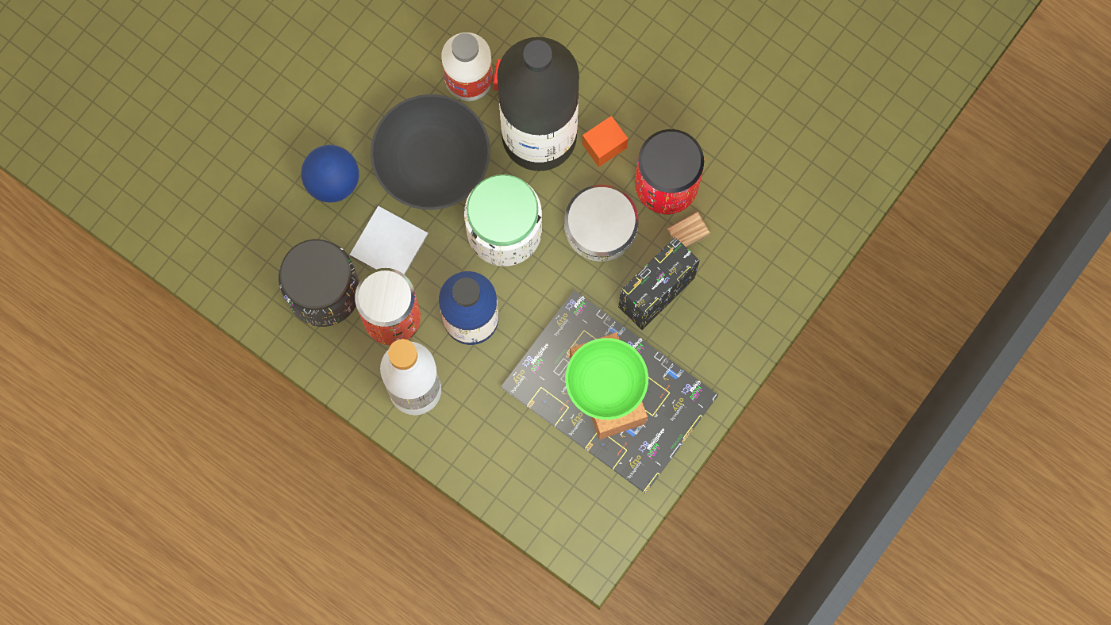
Work out how far the bottle near (467,66) is from the block near (690,230). Use feet. A rough figure will do. Answer in JSON.

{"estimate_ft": 1}

I want to know how far the can near (601,223) is from the camera. Use feet. A rough figure will do. Answer in JSON.

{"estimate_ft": 9}

How much distance separates the camera from the block near (690,230) (feet)? A rough figure will do. Answer in JSON.

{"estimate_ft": 9}

If you measured from the camera, how much farther would the point at (991,474) be than the point at (640,407) (feet)? A rough figure will do. Answer in JSON.

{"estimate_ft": 3}

